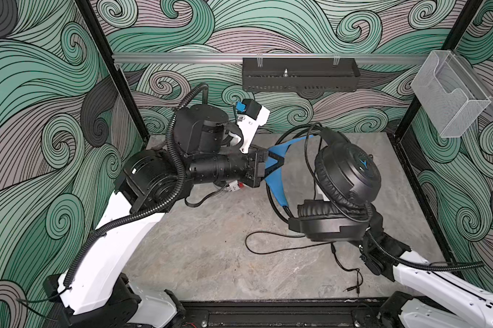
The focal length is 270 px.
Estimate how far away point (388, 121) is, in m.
1.247
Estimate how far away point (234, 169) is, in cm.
44.4
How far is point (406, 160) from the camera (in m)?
1.226
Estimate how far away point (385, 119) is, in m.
1.244
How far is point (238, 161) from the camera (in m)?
0.449
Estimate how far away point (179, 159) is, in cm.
38.2
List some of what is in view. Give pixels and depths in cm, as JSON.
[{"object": "black base rail", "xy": [294, 315], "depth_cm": 77.9}]
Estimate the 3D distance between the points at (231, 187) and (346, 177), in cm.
70.4
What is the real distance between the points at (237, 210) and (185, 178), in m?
0.648
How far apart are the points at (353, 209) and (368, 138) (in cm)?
97.5
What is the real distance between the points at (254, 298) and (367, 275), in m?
0.361
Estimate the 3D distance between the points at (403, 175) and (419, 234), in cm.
27.0
